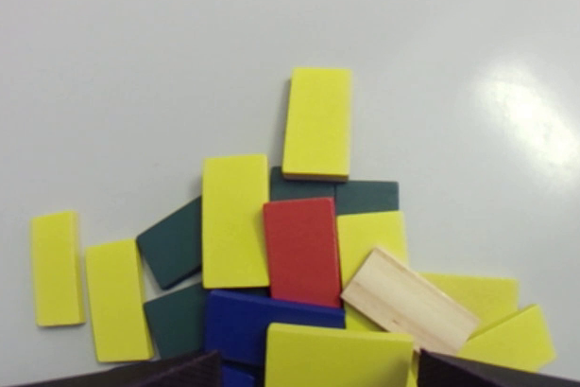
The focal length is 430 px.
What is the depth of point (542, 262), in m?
0.139
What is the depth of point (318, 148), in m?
0.134
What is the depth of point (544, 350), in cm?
12.6
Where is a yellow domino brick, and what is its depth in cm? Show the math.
Pixel: (236, 173)
Edges: (235, 156), (235, 287)
Apparent size = 287 - 156 = 131 px
Physical size ~ 4.1 cm
Depth = focal length * physical size / apparent size = 430 * 4.1 / 131 = 13.5 cm
